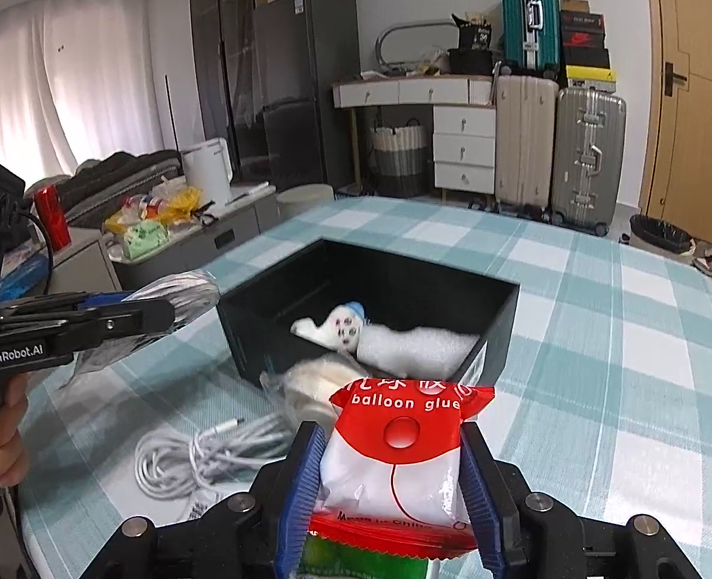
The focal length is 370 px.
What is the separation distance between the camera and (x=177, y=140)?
3083mm

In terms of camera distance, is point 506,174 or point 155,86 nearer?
point 506,174

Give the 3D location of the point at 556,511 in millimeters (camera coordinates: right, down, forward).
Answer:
(44, 48, 63)

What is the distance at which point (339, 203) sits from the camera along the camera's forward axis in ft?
2.183

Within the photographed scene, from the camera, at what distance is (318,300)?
330 millimetres

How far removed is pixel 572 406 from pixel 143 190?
78.10 inches

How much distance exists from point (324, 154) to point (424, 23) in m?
1.091

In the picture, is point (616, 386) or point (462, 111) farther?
point (462, 111)

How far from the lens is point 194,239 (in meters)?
0.973

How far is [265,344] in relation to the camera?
224 mm

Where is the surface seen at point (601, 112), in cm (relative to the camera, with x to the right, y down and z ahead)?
(108.8, -87.3, 130.1)

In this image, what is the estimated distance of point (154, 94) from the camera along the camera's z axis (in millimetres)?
2908

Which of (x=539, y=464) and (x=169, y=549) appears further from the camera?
(x=539, y=464)

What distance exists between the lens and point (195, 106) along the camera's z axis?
108.79 inches

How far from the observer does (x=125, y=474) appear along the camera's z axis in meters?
0.203

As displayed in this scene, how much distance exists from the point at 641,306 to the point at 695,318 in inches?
3.06

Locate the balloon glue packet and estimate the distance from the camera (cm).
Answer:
(402,459), 10.1 cm

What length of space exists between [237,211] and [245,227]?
0.201 feet
